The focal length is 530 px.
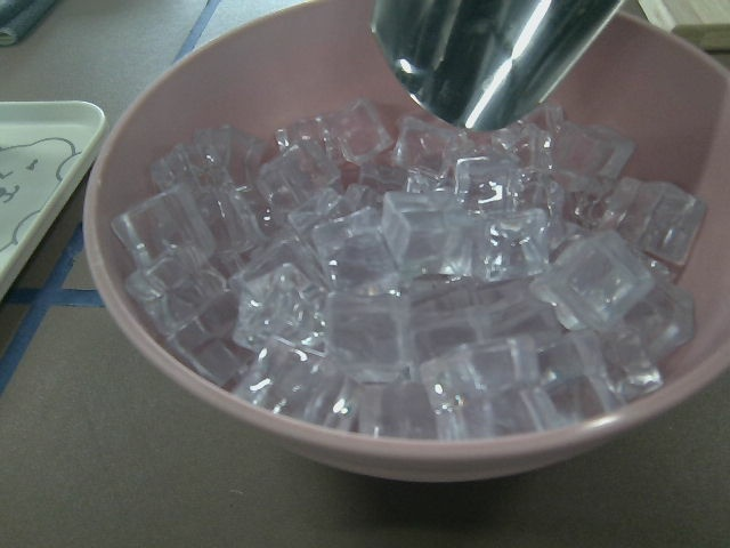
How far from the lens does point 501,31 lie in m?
0.146

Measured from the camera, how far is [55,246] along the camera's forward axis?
0.278 meters

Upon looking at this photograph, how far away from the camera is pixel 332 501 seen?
187 mm

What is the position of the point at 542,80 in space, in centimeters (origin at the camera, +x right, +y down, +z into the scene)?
(5.2, -5.8, 15.7)

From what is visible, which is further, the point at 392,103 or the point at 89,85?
the point at 89,85

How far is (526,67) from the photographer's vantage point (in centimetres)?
15.2

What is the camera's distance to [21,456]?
0.206 m

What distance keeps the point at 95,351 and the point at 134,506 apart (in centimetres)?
7.6

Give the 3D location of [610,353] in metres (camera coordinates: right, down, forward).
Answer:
(0.066, 0.021, 0.144)

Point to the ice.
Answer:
(400, 287)

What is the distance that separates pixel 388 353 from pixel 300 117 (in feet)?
0.453

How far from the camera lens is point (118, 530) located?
0.611ft

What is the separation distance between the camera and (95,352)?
234 mm

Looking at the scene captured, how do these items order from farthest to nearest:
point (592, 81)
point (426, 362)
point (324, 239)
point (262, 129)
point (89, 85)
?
point (89, 85)
point (262, 129)
point (592, 81)
point (324, 239)
point (426, 362)

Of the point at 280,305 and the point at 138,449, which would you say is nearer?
the point at 280,305

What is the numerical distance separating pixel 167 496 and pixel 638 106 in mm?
223

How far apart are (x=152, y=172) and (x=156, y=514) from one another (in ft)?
0.397

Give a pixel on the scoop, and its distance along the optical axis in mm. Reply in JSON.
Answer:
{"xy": [491, 50], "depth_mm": 148}

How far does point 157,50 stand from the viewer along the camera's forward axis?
1.329 feet
